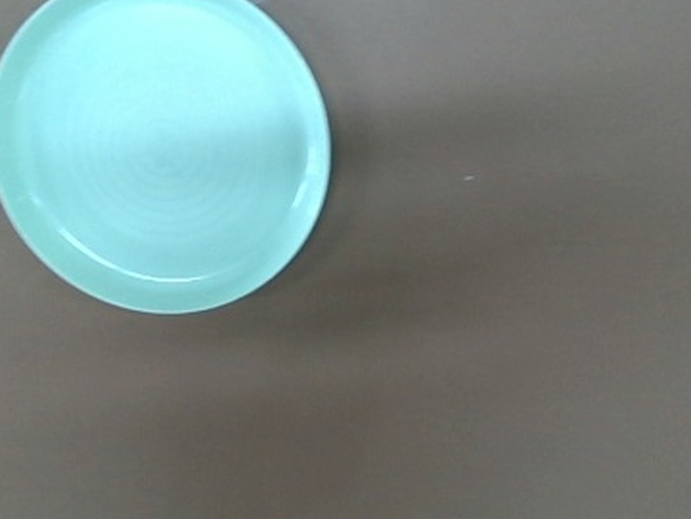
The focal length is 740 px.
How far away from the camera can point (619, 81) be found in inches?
15.92

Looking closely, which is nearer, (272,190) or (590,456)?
(272,190)

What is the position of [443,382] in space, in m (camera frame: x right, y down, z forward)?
(0.059, 0.075, 0.457)

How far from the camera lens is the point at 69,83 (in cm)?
39.5

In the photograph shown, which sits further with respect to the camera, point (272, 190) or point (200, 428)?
point (200, 428)

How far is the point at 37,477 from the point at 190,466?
0.341ft

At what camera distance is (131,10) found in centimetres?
38.4

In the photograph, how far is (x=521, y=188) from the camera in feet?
1.381

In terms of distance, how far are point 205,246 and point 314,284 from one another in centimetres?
6.8

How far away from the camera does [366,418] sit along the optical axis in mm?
464

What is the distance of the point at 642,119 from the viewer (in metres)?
0.410

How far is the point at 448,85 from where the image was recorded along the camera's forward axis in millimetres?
404

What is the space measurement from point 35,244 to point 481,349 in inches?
10.51

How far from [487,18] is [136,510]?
14.69 inches

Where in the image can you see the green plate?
(157,138)

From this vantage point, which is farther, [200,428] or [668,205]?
[200,428]

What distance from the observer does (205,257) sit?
1.376ft

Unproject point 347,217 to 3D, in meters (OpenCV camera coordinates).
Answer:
(0.001, -0.024, 0.426)
